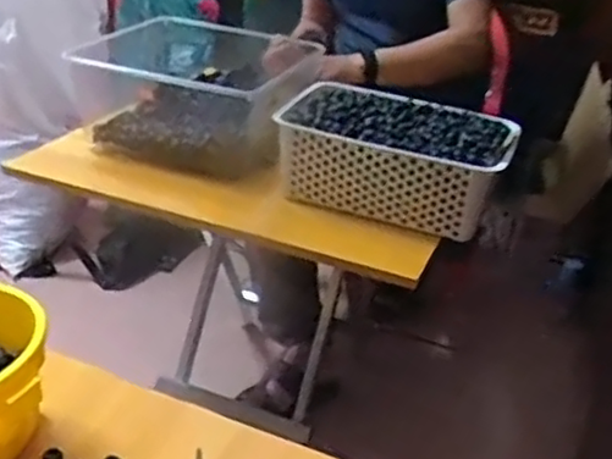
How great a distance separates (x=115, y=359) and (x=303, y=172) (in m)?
0.99

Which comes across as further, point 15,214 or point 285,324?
point 15,214

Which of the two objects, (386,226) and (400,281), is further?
(386,226)

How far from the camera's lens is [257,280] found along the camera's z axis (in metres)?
1.56

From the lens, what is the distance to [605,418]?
118.9 centimetres

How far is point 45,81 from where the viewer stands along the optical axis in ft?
5.67

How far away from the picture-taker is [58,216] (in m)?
1.77

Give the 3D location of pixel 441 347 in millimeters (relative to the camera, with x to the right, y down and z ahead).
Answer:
(263, 229, 1498)

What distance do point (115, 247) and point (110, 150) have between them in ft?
2.25

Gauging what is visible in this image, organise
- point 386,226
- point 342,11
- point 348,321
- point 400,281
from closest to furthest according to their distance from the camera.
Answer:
point 400,281 → point 386,226 → point 348,321 → point 342,11

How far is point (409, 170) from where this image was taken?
0.97m

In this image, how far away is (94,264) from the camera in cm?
179.0

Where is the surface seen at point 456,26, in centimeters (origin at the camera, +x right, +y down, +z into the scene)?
(28.6, -38.8, 147.2)

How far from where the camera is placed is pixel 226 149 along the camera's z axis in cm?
109.3

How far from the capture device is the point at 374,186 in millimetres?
997

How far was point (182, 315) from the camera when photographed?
72.06 inches

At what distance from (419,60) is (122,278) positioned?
32.67 inches

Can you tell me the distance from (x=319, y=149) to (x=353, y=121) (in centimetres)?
8.2

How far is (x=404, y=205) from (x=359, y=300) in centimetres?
54.3

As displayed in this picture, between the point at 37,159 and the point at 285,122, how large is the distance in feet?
1.32

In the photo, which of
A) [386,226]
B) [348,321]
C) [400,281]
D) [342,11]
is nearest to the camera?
[400,281]

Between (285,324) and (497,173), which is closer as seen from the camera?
(497,173)

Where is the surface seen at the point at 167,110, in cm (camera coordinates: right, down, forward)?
(-21.5, -18.6, 121.4)
